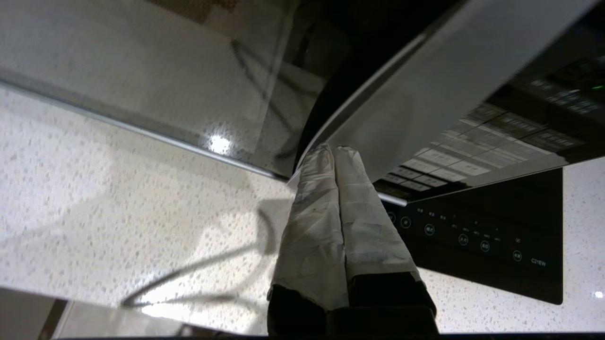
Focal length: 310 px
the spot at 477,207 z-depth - 375 millimetres
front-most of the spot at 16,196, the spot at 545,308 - The spot at 16,196
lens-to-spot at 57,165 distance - 279 millimetres
